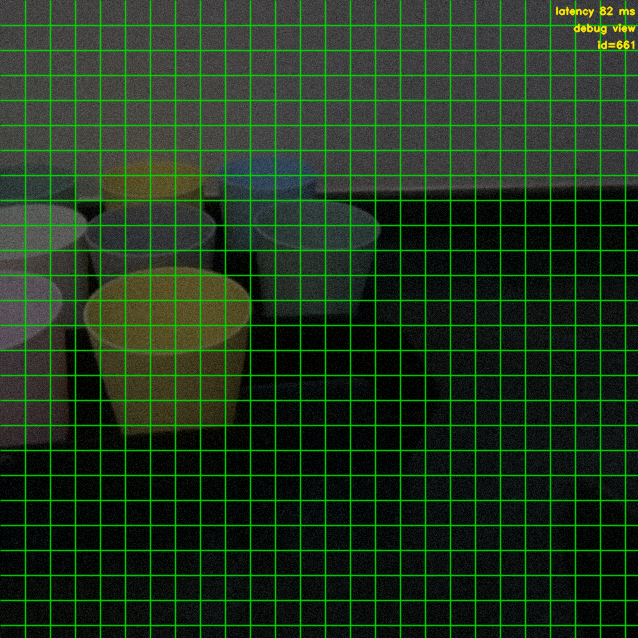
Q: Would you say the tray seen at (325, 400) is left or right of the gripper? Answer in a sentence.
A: The lateral correction needed for the tray seen at (325, 400) is to the right.
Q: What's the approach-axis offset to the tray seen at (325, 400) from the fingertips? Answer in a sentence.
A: The fingertips would draw level with the tray seen at (325, 400) after a forward move of 218 mm.
